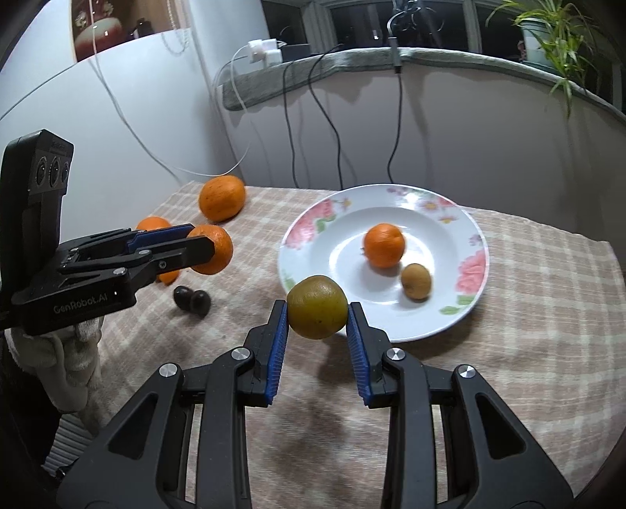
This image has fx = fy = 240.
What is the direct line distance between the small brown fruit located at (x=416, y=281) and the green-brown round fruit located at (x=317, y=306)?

0.090 metres

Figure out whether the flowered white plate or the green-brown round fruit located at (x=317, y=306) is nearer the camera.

the green-brown round fruit

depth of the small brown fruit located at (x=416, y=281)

0.163 metres

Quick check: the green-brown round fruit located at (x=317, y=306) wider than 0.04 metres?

nope

